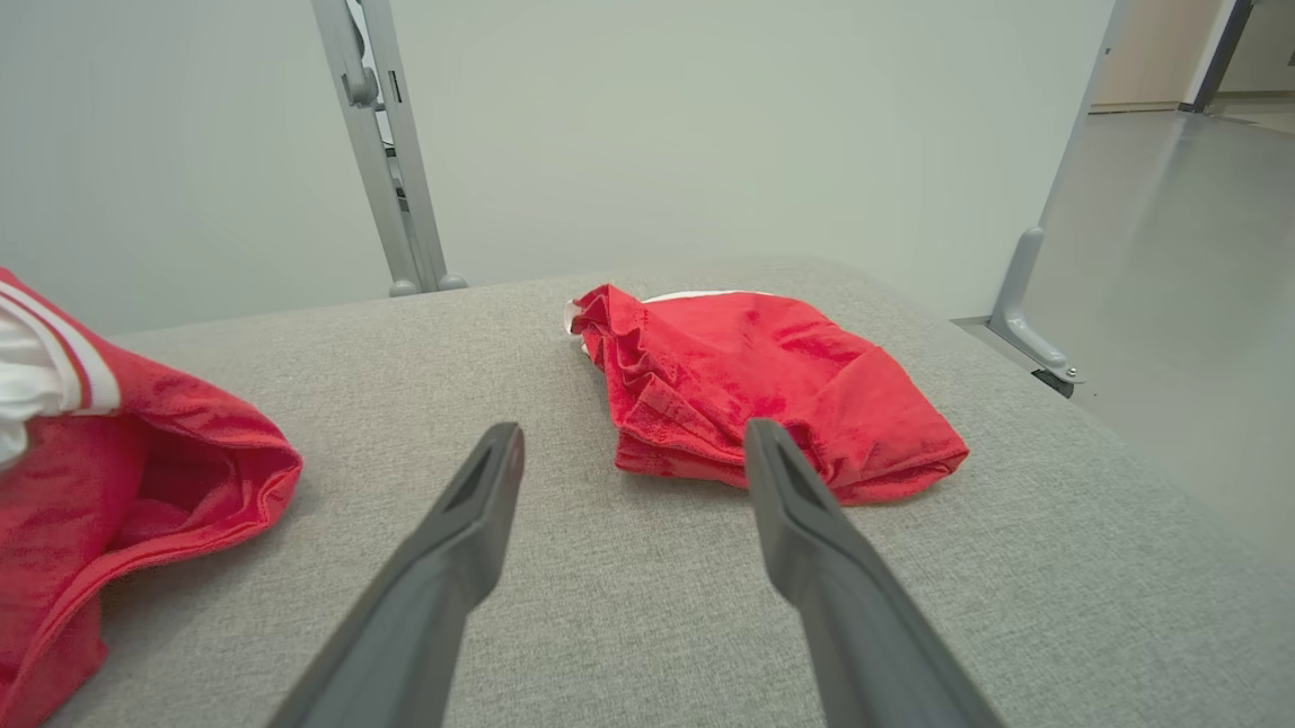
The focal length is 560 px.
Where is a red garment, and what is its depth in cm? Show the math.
Pixel: (721, 358)
Opposite edges: (601, 369), (945, 420)
Size in the image = sqrt((945 - 601)^2 + (420 - 369)^2) = 348 px
Actual size ≈ 15.5 cm
Depth = focal length * actual size / size in the image = 560 * 15.5 / 348 = 24.9 cm
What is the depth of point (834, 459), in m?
0.225
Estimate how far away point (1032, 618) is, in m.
0.200
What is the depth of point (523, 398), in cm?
30.9
